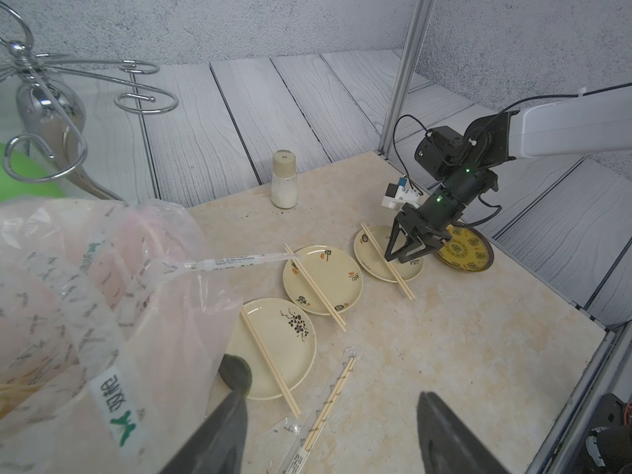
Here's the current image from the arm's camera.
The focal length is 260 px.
What about the pink bin liner bag @ [59, 288], within 31 cm of the jaw tips?
Yes
